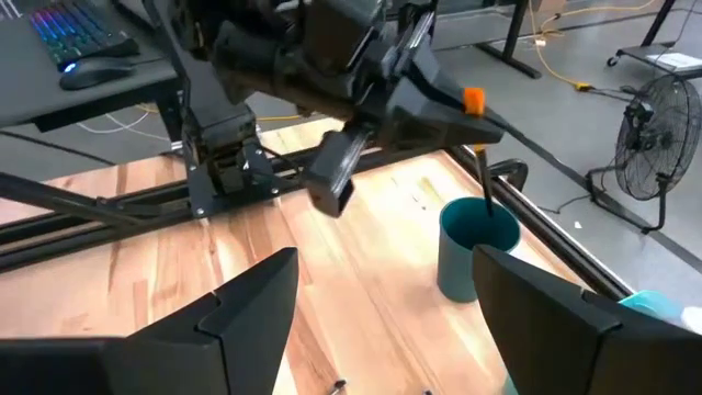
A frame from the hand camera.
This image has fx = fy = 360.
measured depth of the surface at [333, 115]: 9.5 inches
less depth (the surface at [427, 336] vs the surface at [552, 87]): the surface at [427, 336]
the surface at [538, 130] depth (from camera): 90.2 inches
the surface at [513, 339] z distance from camera: 3.3 inches
straight-line distance the surface at [333, 115] to the surface at [427, 336]: 10.5 inches
